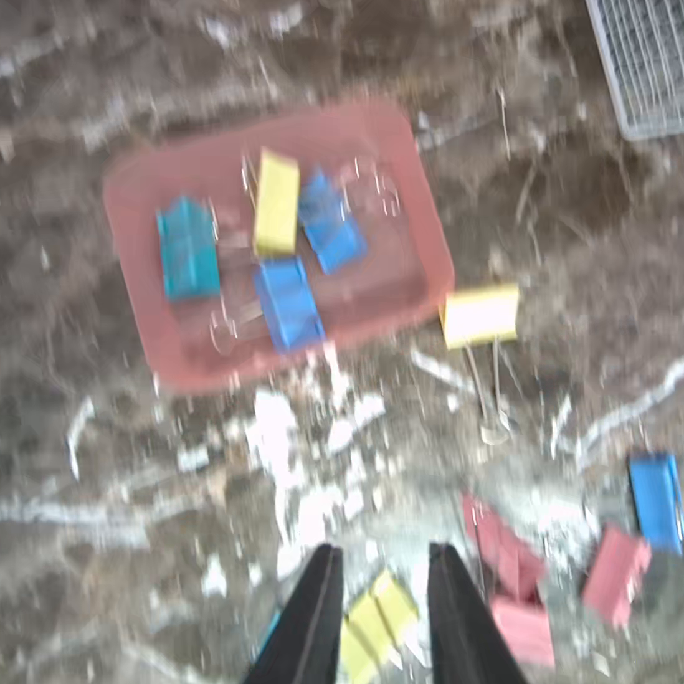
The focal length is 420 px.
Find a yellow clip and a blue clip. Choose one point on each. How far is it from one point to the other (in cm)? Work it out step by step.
Yellow clip: pixel (480, 310), depth ≈ 27.8 cm
Blue clip: pixel (655, 468), depth ≈ 28.6 cm
Difference in the image plane ≈ 15.8 cm
Depth difference = 28.6 − 27.8 = 0.8 cm
Distance = √(difference in the image plane² + depth difference²) = √(15.8² + 0.8²) = 15.8 cm
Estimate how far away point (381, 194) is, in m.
0.30
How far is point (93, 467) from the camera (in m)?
0.26
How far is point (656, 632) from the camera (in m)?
0.29
